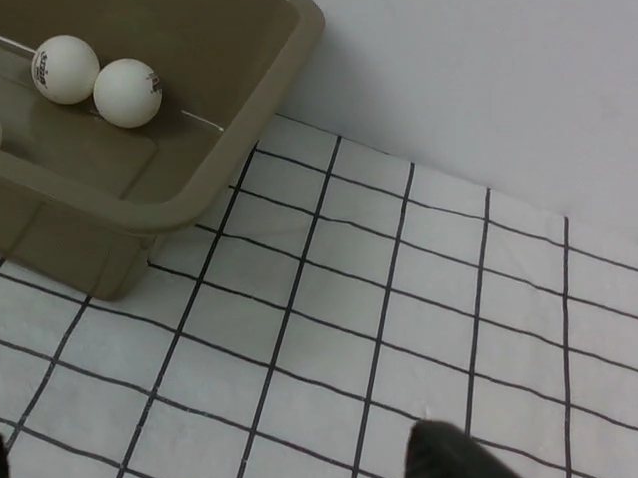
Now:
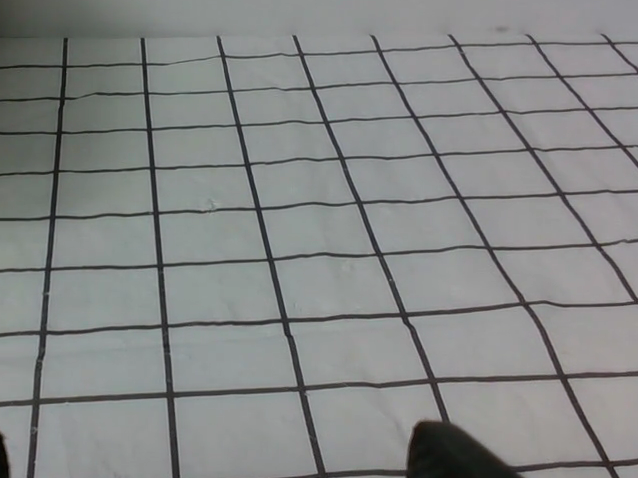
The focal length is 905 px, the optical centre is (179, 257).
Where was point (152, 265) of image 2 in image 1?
[348, 466]
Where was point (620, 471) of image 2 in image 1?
out of view
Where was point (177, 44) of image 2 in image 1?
[445, 184]
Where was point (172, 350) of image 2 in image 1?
out of view
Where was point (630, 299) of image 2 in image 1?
out of view
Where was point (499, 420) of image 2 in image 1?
out of view
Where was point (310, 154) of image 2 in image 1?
[538, 385]
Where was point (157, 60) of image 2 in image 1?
[420, 198]
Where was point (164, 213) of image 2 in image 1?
[375, 404]
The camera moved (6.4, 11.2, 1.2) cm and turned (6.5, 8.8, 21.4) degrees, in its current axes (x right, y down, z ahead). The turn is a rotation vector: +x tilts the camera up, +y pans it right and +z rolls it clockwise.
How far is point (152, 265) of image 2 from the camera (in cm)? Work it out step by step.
Match in image 1: (348, 466)
Lens distortion: small
Without the rotation = (348, 466) rotated by (-6.5, -8.8, -21.4) degrees = (297, 517)
Parallax in y = 517 - 265 = 252 px
Pixels from centre = 517 - 257 = 260 px
Depth = (focal length * move down - pixels from centre * move ahead) / parallax = (905 * 11.2 - 260 * 1.2) / 252 = (10136 - 312) / 252 = 9824 / 252 = 39.0 cm
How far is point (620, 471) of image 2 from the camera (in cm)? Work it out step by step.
Match in image 1: out of view, so can't triangulate
Depth ~ 30.5 cm
